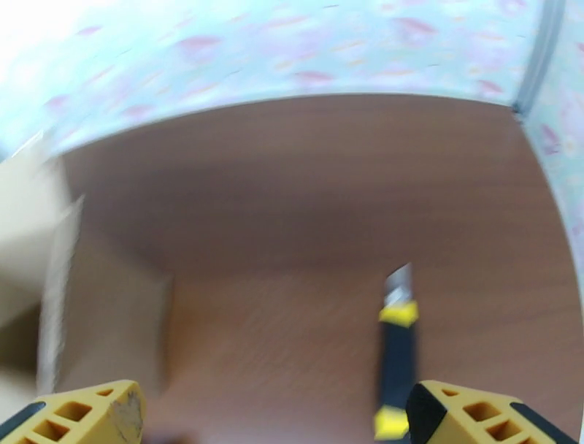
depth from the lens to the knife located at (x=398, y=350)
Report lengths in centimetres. 25.1 cm
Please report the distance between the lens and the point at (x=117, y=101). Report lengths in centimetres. 45.4 cm
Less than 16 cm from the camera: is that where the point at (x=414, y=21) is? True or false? false
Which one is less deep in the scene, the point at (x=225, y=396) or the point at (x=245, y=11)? the point at (x=225, y=396)
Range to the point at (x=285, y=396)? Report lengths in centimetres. 26.2 cm
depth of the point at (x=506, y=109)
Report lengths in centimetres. 36.6 cm
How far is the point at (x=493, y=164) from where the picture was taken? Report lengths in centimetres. 32.6 cm
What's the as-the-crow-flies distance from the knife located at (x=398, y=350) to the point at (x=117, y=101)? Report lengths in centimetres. 57.8 cm
